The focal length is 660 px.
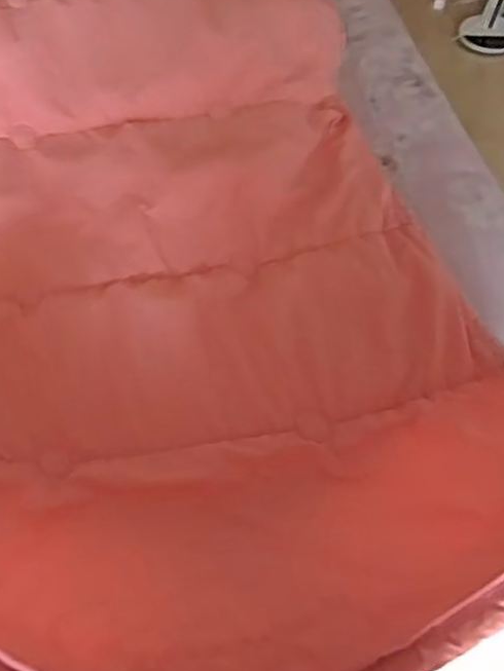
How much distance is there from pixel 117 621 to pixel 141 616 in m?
0.030

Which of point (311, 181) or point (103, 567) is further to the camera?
point (311, 181)

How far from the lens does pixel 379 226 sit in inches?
50.01

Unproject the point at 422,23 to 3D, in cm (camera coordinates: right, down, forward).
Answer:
(55.4, -107.3, 239.8)

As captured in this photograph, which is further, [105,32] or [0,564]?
[105,32]

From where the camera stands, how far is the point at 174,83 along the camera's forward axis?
1.286 m

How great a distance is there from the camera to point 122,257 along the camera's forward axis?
119.7cm

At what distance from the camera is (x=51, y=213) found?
3.937ft

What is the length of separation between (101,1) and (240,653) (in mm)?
1245

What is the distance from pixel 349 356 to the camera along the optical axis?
1120 mm

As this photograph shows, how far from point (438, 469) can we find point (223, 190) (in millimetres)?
637

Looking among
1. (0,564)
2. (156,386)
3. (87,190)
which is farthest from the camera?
(87,190)

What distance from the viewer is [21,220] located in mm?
1180

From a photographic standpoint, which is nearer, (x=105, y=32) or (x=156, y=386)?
(x=156, y=386)

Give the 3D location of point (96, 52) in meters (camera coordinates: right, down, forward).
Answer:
(-0.315, -0.562, 1.273)

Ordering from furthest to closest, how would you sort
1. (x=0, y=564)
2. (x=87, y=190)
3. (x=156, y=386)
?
(x=87, y=190)
(x=156, y=386)
(x=0, y=564)

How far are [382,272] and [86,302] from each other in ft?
1.687

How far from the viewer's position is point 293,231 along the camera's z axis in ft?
4.030

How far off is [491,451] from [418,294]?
0.386m

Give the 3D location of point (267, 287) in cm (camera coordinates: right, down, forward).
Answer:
(1.7, -8.5, 117.3)

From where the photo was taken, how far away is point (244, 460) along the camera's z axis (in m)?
1.037

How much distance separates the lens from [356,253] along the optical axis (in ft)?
4.020

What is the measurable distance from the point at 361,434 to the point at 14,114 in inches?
35.28
